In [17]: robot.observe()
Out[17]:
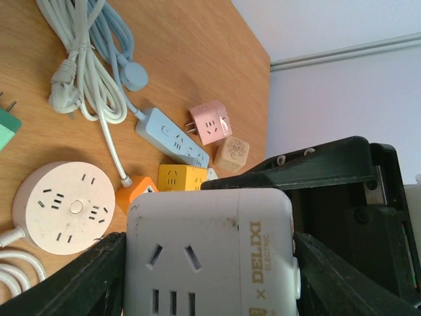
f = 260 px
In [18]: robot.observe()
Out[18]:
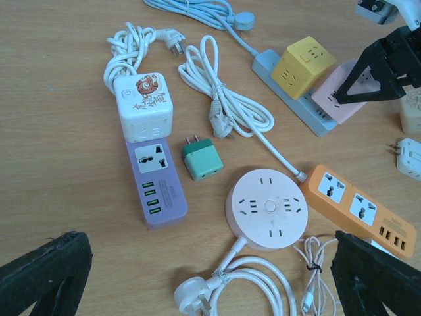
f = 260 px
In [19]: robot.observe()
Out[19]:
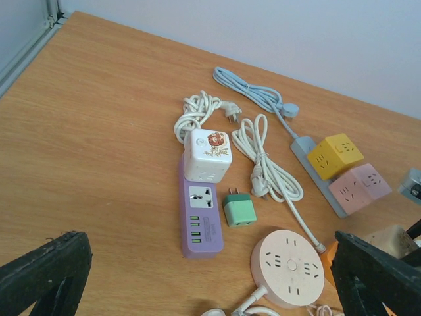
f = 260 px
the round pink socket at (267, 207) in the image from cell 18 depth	12 inches
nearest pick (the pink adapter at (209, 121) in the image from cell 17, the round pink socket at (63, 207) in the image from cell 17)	The round pink socket
